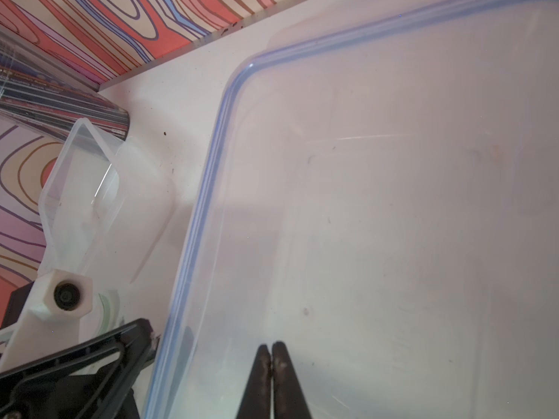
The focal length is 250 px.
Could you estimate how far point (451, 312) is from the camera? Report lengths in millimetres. Roughly 143 millimetres from the viewpoint.
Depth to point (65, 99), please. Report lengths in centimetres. Looks like 32.9 centimetres.
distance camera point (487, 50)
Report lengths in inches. Looks like 6.5 inches.
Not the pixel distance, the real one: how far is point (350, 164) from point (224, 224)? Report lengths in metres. They're about 0.126 metres apart.
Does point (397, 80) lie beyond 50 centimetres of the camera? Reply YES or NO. NO.
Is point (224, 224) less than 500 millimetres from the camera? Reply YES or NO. YES.
